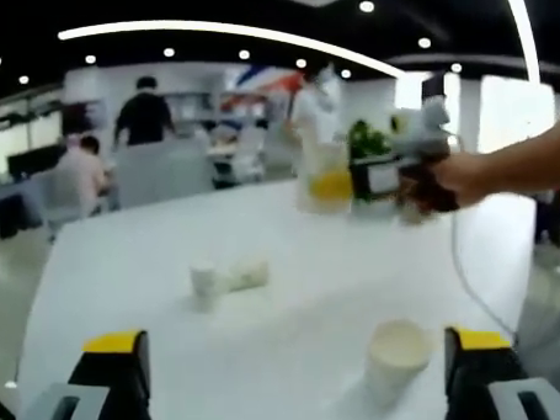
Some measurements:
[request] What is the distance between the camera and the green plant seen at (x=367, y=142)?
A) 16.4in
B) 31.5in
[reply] B) 31.5in
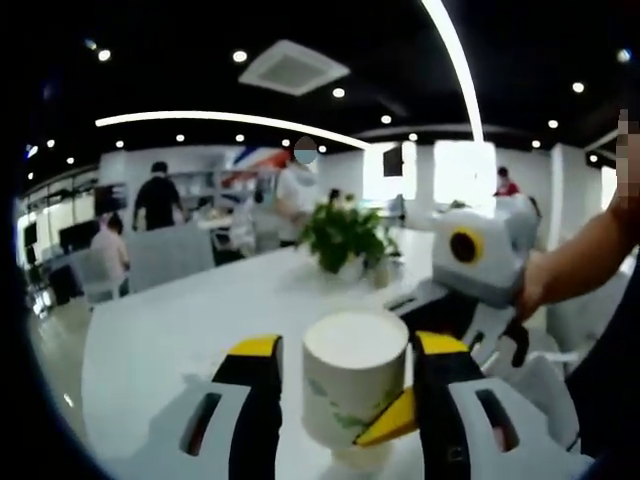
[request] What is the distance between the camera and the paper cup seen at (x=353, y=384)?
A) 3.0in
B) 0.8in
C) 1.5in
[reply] A) 3.0in
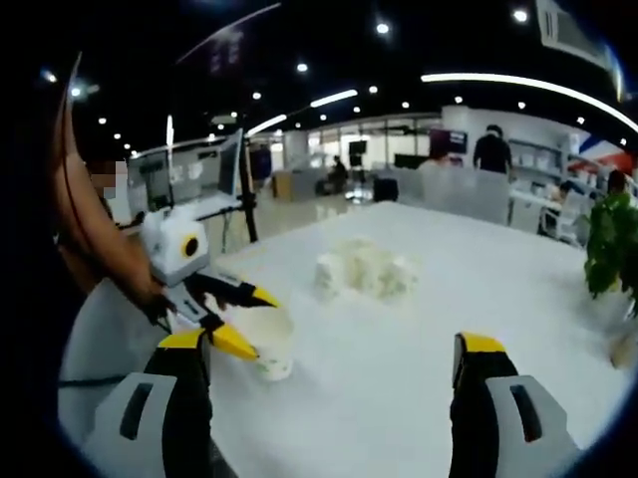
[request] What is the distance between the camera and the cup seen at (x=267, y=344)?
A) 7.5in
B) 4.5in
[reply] A) 7.5in
